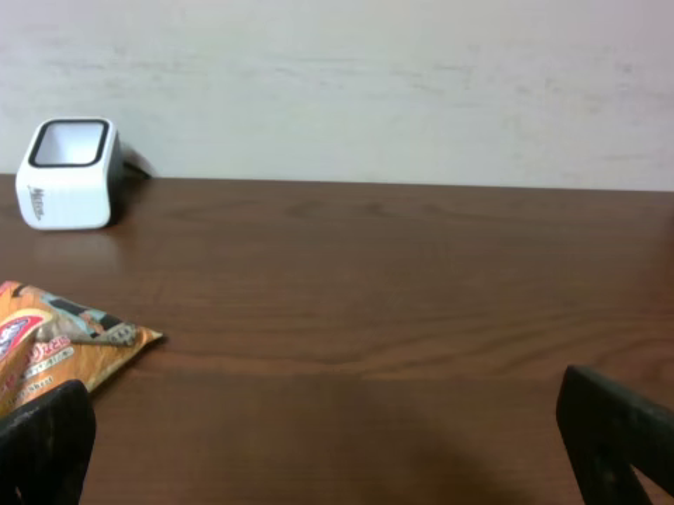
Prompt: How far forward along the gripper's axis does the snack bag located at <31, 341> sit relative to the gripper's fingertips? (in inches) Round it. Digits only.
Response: 6

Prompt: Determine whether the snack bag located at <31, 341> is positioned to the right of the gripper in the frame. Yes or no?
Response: no

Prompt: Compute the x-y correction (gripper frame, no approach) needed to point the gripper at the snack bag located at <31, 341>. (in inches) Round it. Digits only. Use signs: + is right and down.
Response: [-7, 4]

